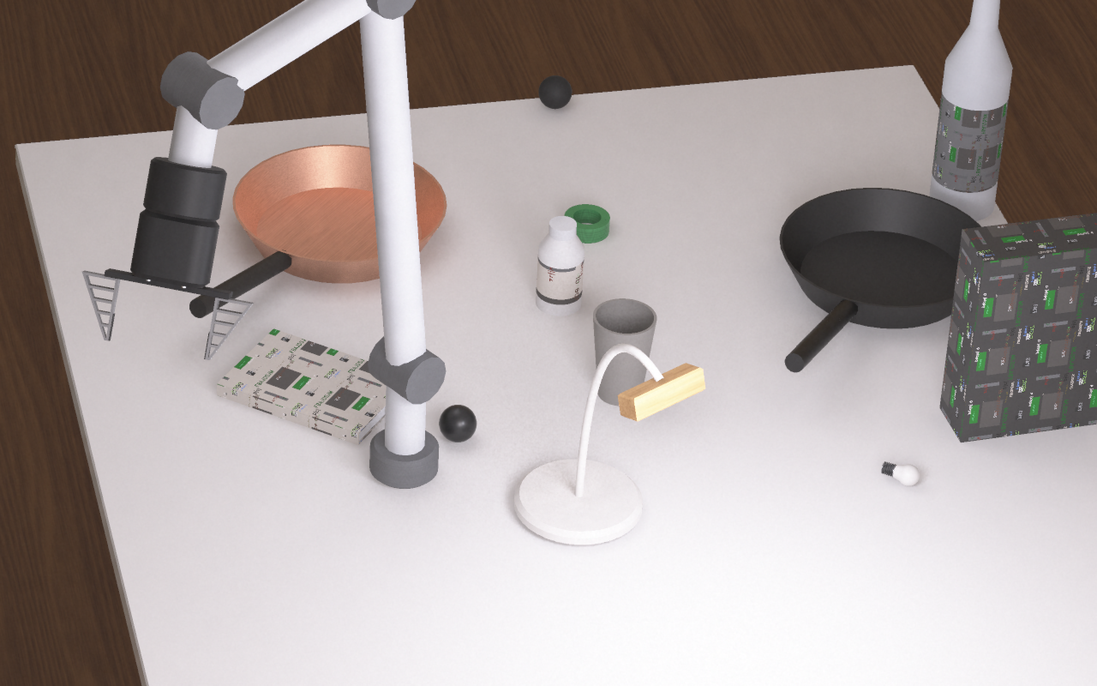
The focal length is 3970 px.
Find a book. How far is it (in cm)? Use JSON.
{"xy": [308, 387], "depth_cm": 420.5}
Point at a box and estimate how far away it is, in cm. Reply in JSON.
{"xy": [1023, 329], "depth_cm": 413.6}
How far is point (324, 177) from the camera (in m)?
4.541
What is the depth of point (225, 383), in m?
4.203
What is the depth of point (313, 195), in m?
4.528
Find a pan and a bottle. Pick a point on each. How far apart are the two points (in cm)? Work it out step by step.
Pan: pixel (317, 218), depth ≈ 449.1 cm
Bottle: pixel (560, 268), depth ≈ 432.5 cm
Gap in the image plane ≈ 28.0 cm
Depth gap = 449.1 − 432.5 = 16.6 cm
Distance = √(gap in the image plane² + depth gap²) = √(28.0² + 16.6²) = 32.6 cm
